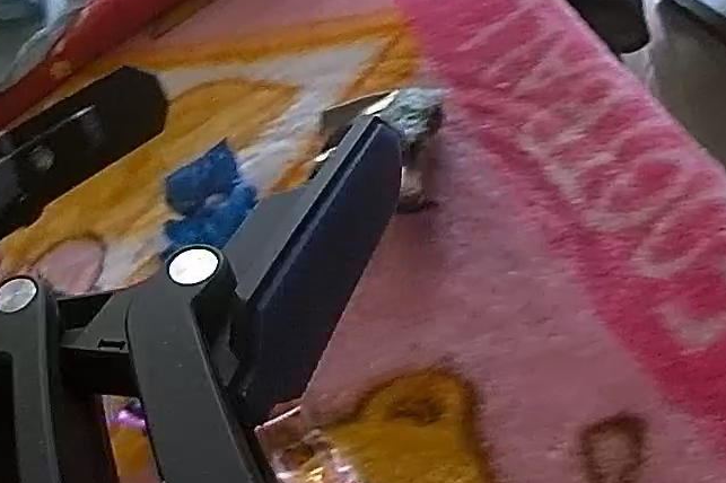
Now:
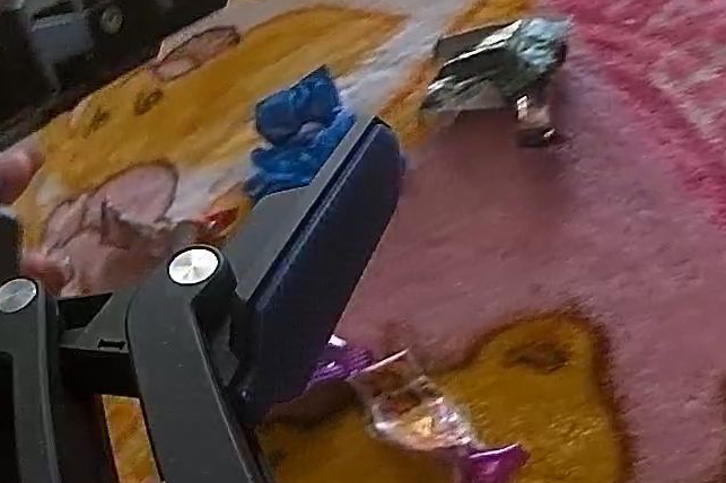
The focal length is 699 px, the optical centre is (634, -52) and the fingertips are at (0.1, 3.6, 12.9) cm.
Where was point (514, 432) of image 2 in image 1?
[397, 480]
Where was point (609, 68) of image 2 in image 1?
[482, 132]
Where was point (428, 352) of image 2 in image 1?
[320, 407]
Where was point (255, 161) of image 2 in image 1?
[168, 233]
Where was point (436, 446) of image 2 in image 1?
out of view
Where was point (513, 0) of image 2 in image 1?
[397, 67]
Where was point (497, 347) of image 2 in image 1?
[380, 402]
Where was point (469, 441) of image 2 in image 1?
out of view
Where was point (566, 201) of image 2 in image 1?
[440, 263]
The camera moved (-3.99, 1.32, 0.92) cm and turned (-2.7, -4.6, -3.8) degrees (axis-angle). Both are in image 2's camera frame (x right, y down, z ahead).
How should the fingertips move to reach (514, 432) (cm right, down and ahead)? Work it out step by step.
Same point in image 1: (397, 480)
Lens distortion: too large to triangulate
Depth by eye ≈ 18.5 cm
Right of the camera ≈ -3.9 cm
Down from the camera ≈ 15.8 cm
Offset = (right, down, depth) − fingertips = (-3.9, 15.8, 18.5) − (0.1, 3.6, 12.9) = (-4.0, 12.2, 5.6) cm
Between the fingers? no
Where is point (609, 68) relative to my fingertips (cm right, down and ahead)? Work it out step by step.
Same point in image 1: (482, 132)
Lens distortion: too large to triangulate
Depth by eye ≈ 32.0 cm
Right of the camera = (x − centre x) × depth ÷ focal length = (609 − 634) × 32.0 ÷ 699 = -1.1 cm
Down from the camera = (y − centre y) × depth ÷ focal length = (68 − (-52)) × 32.0 ÷ 699 = 5.5 cm
Offset = (right, down, depth) − fingertips = (-1.1, 5.5, 32.0) − (0.1, 3.6, 12.9) = (-1.2, 1.9, 19.1) cm
Between the fingers? no
